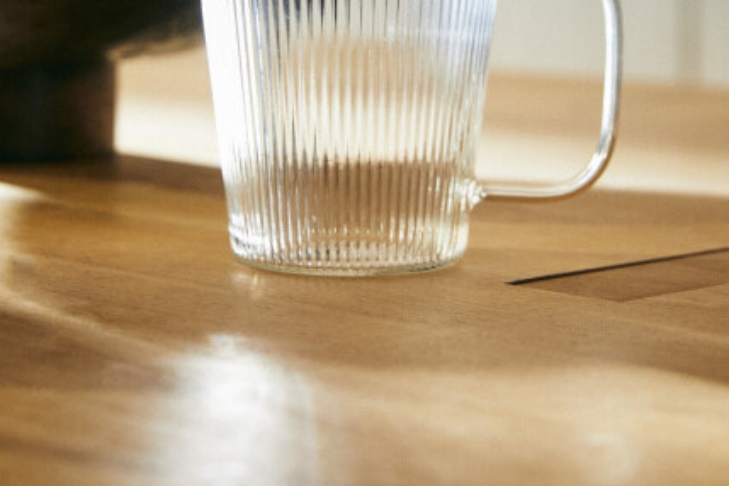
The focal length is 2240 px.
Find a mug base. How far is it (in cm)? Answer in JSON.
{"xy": [345, 265], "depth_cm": 57.5}
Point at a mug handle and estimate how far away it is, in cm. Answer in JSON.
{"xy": [609, 79], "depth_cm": 60.3}
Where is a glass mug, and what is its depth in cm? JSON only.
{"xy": [362, 70], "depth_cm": 57.0}
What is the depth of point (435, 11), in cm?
57.4
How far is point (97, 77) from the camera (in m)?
0.842
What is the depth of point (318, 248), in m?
0.577
